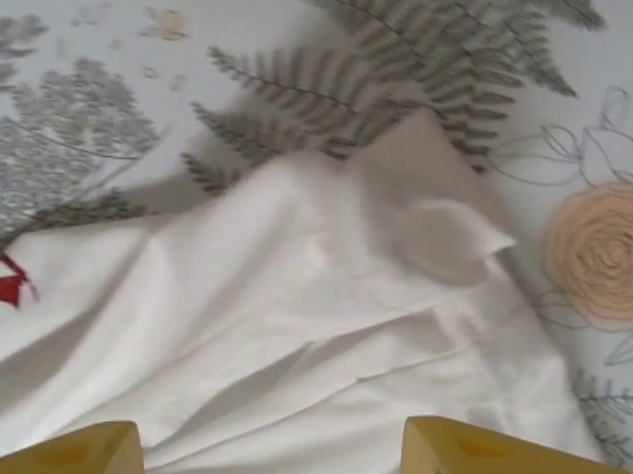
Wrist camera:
Question: Fingertips to the white fabric located at [268, 325], what's the distance? Give it in centimeters. Roughly is fine.
Answer: roughly 11 cm

